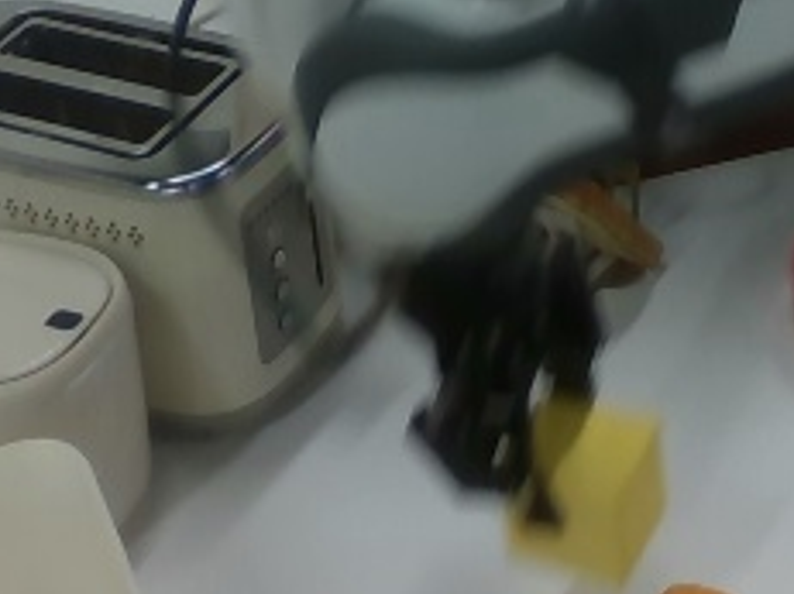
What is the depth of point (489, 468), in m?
0.929
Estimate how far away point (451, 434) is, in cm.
90.8
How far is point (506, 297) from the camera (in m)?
0.910
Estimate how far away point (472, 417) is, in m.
0.962
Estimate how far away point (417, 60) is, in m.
0.721
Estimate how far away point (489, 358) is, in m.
0.935
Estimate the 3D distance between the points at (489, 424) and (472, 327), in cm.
7.0
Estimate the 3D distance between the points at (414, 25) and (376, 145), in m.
0.044
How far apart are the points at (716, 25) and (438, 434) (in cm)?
30.4
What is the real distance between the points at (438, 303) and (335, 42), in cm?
20.2
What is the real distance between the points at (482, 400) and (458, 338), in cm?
3.7
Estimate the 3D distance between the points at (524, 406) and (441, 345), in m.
0.055
